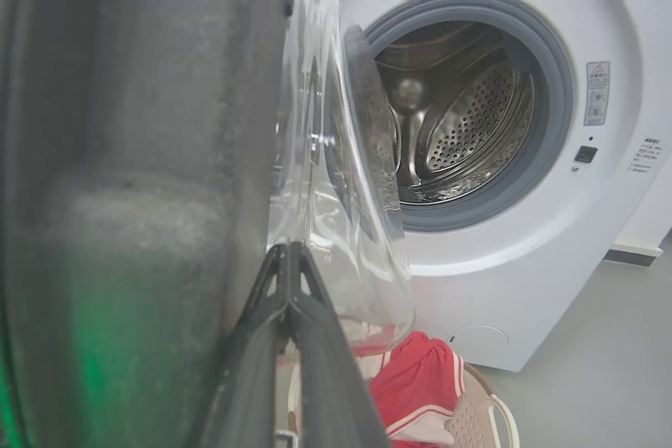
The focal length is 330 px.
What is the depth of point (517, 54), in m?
0.43
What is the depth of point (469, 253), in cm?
56.6
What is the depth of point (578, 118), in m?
0.43
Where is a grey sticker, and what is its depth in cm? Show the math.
Pixel: (597, 68)
Endpoints: (595, 124), (598, 62)
Size in pixels = √((598 - 595)² + (124 - 62)²) = 62 px
Actual size ≈ 8.0 cm
Depth = focal length · actual size / size in pixels = 330 · 8.0 / 62 = 42.6 cm
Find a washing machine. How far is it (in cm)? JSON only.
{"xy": [547, 89], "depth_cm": 42.6}
